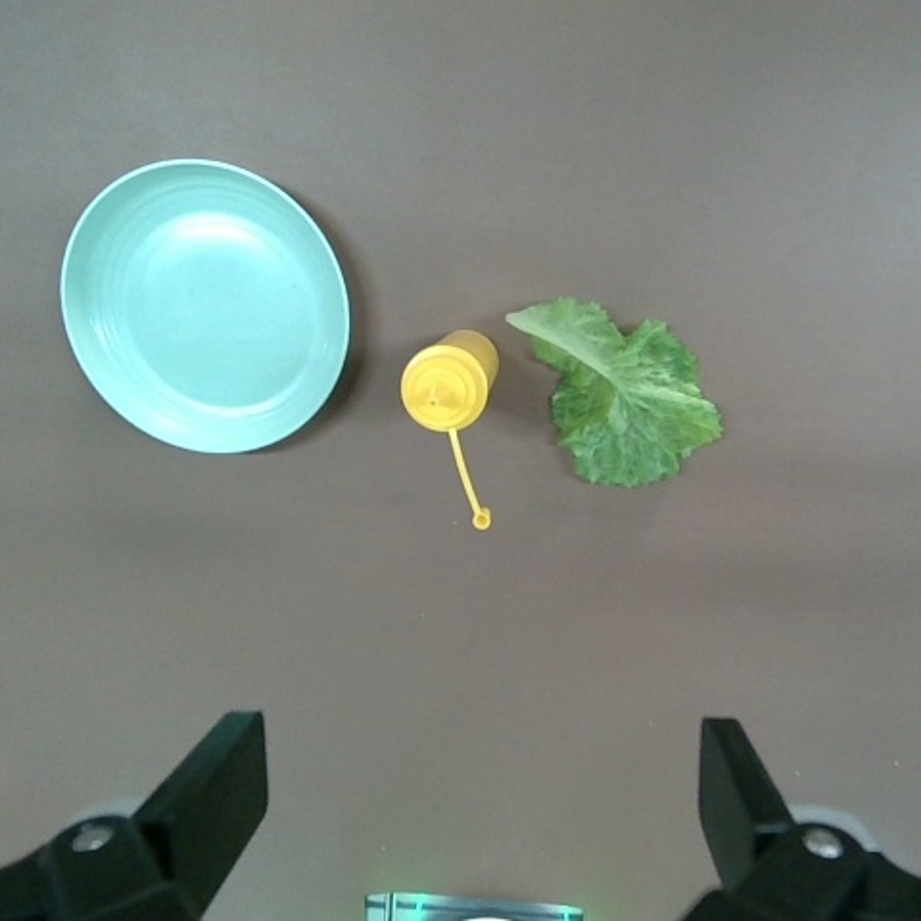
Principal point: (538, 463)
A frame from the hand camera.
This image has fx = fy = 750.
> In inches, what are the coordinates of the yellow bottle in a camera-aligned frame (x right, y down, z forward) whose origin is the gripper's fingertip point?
[-1.4, -4.2, 9.1]
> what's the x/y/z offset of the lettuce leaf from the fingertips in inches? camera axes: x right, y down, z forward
[3.1, -3.8, 14.6]
